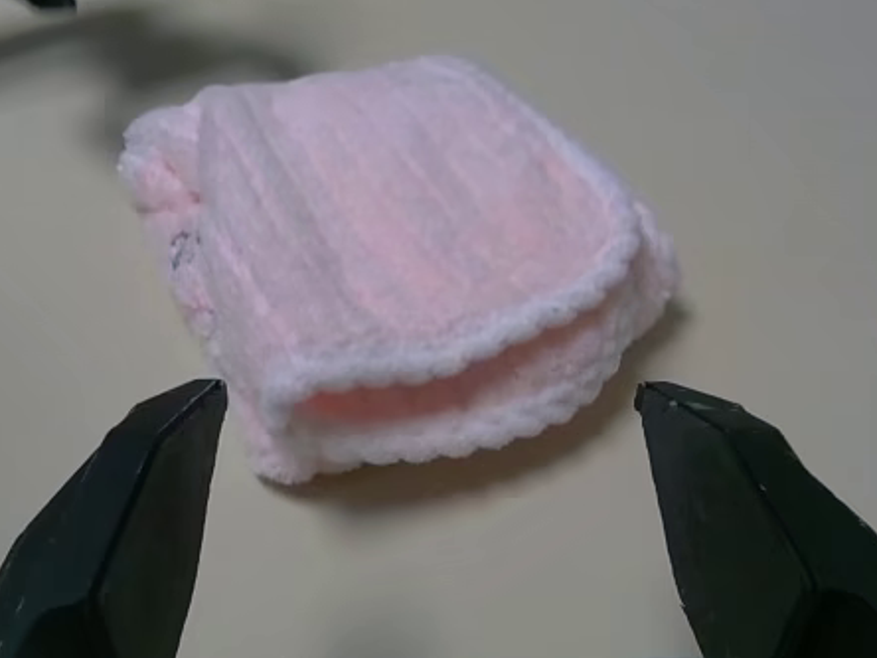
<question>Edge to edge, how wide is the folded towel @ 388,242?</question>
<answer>Just about 13.0cm.</answer>
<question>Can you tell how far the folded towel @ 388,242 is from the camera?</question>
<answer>It's 21.2cm away.</answer>
